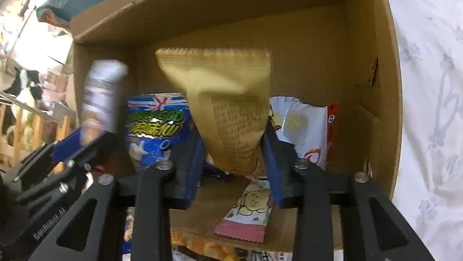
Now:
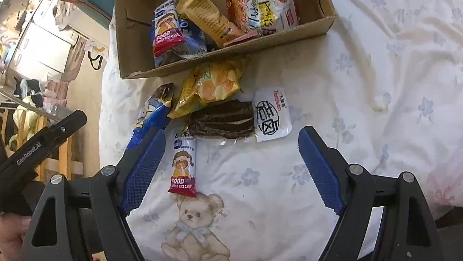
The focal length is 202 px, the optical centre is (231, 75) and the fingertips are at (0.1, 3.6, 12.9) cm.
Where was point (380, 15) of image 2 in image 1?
[431, 161]
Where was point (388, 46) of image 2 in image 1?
[421, 205]
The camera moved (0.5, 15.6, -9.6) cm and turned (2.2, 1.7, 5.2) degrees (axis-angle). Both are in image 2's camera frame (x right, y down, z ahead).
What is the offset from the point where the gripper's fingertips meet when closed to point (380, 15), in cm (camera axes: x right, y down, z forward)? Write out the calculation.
In image 1: (431, 161)
Lens distortion: too large to triangulate
Depth by eye ≈ 20.9 cm
Right of the camera ≈ 20.2 cm
Down from the camera ≈ -8.1 cm
From the fingertips = (right, down, depth) − fingertips = (20.2, -8.1, 20.9) − (0.1, 3.6, 12.9) = (20.1, -11.7, 8.0) cm
Between the fingers? no
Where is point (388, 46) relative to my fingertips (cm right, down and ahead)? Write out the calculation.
In image 1: (421, 205)
Lens distortion: too large to triangulate
Depth by eye ≈ 19.2 cm
Right of the camera ≈ 19.4 cm
Down from the camera ≈ -3.5 cm
From the fingertips = (right, down, depth) − fingertips = (19.4, -3.5, 19.2) − (0.1, 3.6, 12.9) = (19.3, -7.1, 6.3) cm
Between the fingers? no
